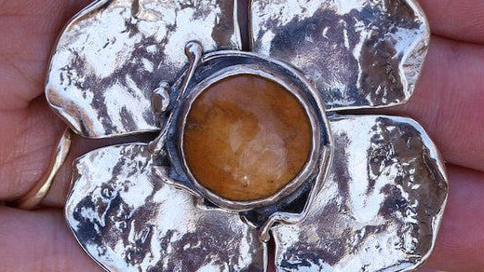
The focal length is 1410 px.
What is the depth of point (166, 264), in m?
0.181
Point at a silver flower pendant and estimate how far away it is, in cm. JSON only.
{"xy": [258, 120], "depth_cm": 17.5}
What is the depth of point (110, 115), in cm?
17.9
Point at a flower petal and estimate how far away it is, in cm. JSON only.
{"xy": [162, 238], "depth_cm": 18.2}
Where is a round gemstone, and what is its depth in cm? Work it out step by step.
Position in the image: (247, 138)
Opposite edges: (184, 156), (310, 120)
Span in pixels = √((310 - 184)² + (156 - 120)²) = 131 px
Real span ≈ 1.6 cm
Distance = focal length × real span / span in pixels = 1410 × 1.6 / 131 = 17.2 cm
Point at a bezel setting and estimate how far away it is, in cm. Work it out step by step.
Position in the image: (200, 85)
Opposite edges: (189, 46), (306, 206)
Span in pixels = √((306 - 189)² + (206 - 46)²) = 198 px
Real span ≈ 2.5 cm
Distance = focal length × real span / span in pixels = 1410 × 2.5 / 198 = 17.8 cm
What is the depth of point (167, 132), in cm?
18.0
